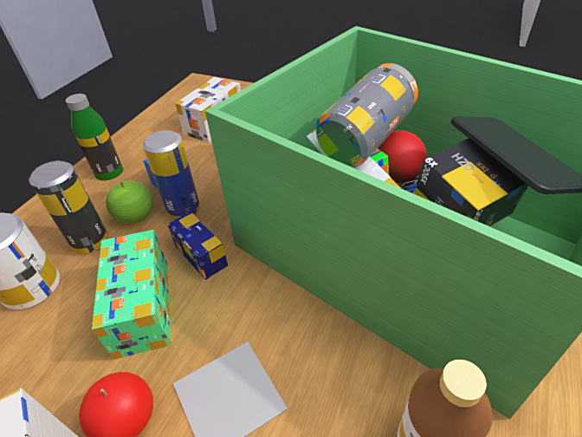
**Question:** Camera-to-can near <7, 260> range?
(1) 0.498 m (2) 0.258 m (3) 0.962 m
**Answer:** 1

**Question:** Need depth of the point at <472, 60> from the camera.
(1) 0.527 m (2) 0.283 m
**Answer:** 1

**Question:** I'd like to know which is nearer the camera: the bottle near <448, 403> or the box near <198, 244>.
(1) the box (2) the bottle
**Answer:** 2

